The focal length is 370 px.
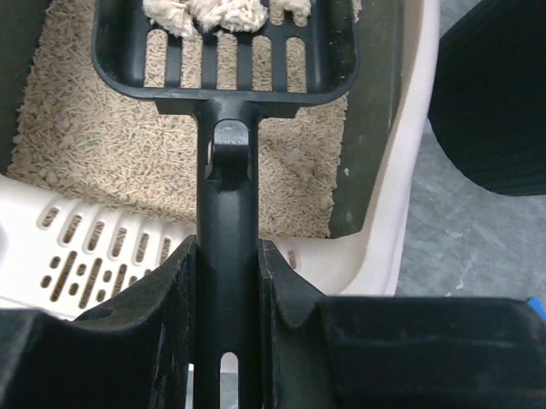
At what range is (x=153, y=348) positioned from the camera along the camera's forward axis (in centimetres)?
6.7

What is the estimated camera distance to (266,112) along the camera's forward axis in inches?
5.63

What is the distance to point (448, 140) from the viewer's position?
0.34 meters

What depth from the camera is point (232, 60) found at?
164 mm

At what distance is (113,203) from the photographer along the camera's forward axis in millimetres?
241

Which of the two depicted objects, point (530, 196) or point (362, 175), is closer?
point (362, 175)

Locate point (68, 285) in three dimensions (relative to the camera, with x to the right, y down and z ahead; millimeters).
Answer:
(-98, 39, 170)

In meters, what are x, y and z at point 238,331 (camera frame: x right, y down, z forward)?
(-0.011, 0.041, 0.119)

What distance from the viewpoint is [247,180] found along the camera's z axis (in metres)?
0.13

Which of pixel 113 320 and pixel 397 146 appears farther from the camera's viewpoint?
pixel 397 146

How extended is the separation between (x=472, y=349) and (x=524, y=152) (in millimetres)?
316

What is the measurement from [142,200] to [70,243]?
73 millimetres

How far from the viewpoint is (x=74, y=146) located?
23.7cm

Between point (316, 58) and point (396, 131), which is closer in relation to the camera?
point (316, 58)

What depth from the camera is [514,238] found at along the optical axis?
36.4 cm

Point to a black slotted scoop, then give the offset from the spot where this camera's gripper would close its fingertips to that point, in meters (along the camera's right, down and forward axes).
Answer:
(224,106), offset (-0.001, -0.053, -0.016)

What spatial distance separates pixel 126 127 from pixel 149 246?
0.330 ft

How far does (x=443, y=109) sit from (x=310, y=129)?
5.18 inches
